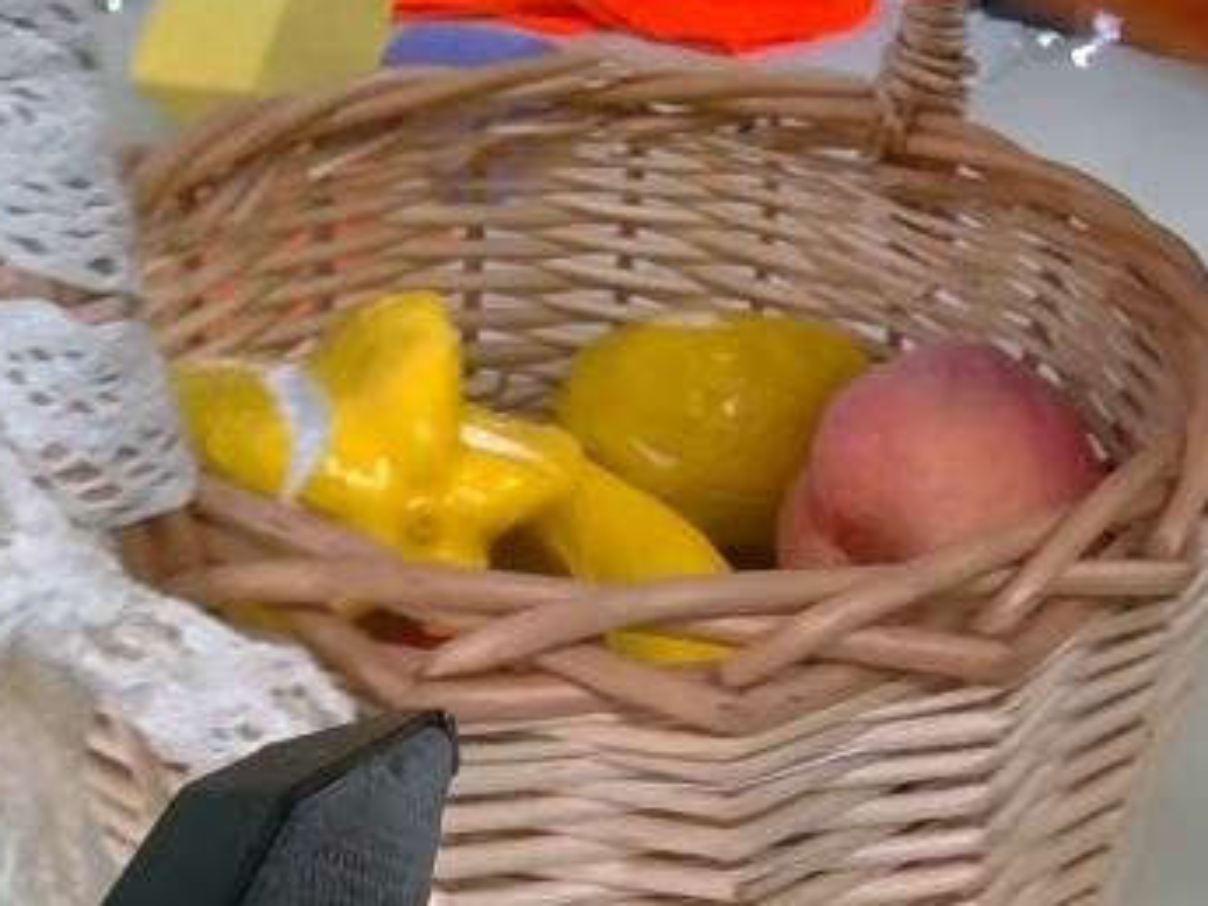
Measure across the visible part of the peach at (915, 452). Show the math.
Physical span ≈ 5.5 cm
Edge pixels: (791, 485), (1076, 411)
Span in pixels = √((1076 - 791)² + (485 - 411)²) = 294 px
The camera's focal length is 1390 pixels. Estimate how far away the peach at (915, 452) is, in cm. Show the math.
Depth = focal length × physical span / span in pixels = 1390 × 5.5 / 294 = 26.0 cm
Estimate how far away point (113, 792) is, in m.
0.178
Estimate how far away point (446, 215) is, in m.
0.299
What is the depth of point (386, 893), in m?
0.089
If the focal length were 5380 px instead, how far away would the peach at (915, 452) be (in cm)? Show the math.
Depth = focal length × physical span / span in pixels = 5380 × 5.5 / 294 = 100.6 cm
